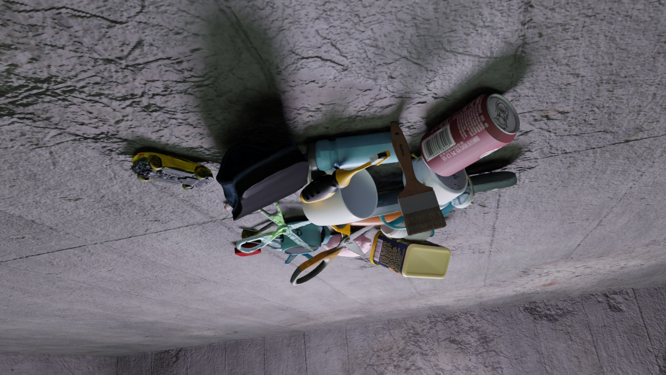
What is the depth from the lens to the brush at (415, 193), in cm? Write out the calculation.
Edges: (391, 122), (427, 230)
Actual size parallel to the image plane: about 13.6 cm
Size in pixels = sqrt((427 - 391)^2 + (230 - 122)^2) = 114 px
Focal length: about 480 px
Depth = focal length * actual size / size in pixels = 480 * 13.6 / 114 = 57.3 cm
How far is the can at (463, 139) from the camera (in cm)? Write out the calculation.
Edges: (426, 164), (513, 106)
Actual size parallel to the image plane: about 12.7 cm
Size in pixels = sqrt((513 - 426)^2 + (164 - 106)^2) = 105 px
Depth = focal length * actual size / size in pixels = 480 * 12.7 / 105 = 58.1 cm
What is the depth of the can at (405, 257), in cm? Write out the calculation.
Edges: (371, 249), (448, 265)
Actual size parallel to the image plane: about 16.6 cm
Size in pixels = sqrt((448 - 371)^2 + (265 - 249)^2) = 79 px
Depth = focal length * actual size / size in pixels = 480 * 16.6 / 79 = 100.9 cm
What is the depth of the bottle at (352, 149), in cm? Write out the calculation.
Edges: (308, 157), (393, 147)
Actual size parallel to the image plane: about 11.0 cm
Size in pixels = sqrt((393 - 308)^2 + (157 - 147)^2) = 86 px
Depth = focal length * actual size / size in pixels = 480 * 11.0 / 86 = 61.4 cm
